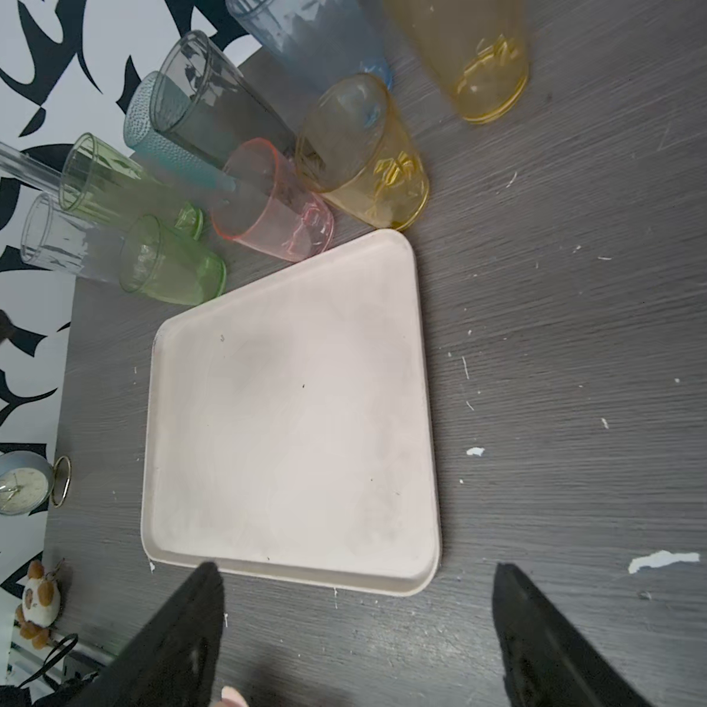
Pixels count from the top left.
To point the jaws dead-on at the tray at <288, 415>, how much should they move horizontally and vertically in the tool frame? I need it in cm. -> Left by 7.8 cm / down by 13.0 cm
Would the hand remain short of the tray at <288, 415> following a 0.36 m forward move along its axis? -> No
